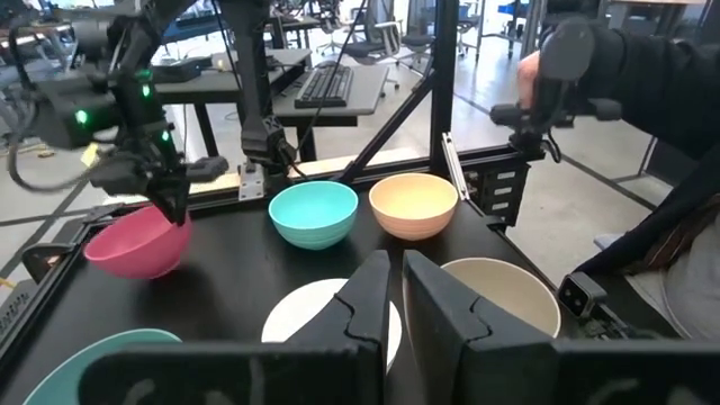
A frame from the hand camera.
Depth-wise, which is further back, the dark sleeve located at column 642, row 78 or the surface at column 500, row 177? the surface at column 500, row 177
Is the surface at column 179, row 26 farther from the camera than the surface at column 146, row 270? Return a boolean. true
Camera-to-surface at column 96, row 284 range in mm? 576 millimeters
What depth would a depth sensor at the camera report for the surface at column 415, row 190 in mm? 682 millimeters
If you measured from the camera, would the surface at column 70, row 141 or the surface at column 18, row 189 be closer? the surface at column 70, row 141
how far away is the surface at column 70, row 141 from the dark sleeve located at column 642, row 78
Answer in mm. 647 millimeters
